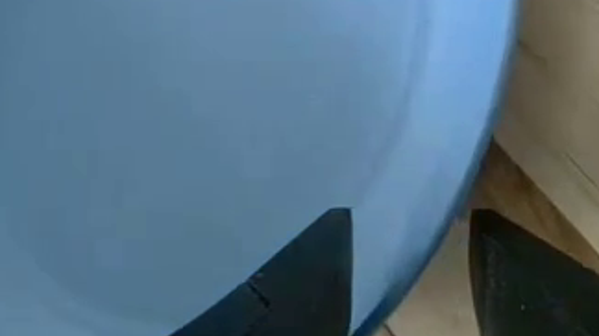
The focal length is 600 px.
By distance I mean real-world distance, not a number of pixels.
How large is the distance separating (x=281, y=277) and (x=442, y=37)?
65mm

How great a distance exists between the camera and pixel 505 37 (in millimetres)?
106

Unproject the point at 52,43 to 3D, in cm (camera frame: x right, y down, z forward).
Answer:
(-6.9, -3.5, 17.4)

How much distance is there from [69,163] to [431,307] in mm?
105

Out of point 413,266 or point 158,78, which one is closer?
point 413,266

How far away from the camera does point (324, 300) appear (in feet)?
0.23

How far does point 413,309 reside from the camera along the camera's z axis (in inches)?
5.04

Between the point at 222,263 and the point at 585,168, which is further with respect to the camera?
the point at 222,263

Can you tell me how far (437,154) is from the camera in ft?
0.39

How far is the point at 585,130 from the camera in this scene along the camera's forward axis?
110mm

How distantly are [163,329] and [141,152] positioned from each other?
0.04 metres

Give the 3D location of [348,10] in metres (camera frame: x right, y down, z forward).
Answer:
(0.011, -0.035, 0.131)

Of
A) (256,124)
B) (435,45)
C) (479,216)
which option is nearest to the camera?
(479,216)

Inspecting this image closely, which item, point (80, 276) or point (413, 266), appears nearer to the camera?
point (413, 266)

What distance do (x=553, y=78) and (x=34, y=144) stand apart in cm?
14.0

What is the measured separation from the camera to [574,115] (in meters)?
0.11

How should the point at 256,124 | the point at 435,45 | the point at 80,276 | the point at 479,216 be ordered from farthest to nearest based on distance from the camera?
the point at 80,276 → the point at 256,124 → the point at 435,45 → the point at 479,216

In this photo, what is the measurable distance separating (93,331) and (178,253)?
0.03 m

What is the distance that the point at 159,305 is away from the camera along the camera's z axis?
0.15 meters

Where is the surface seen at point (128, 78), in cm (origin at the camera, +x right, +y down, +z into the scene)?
(-4.4, -2.4, 16.1)

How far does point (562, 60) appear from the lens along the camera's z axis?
0.11 metres

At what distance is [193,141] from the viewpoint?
15.1 cm
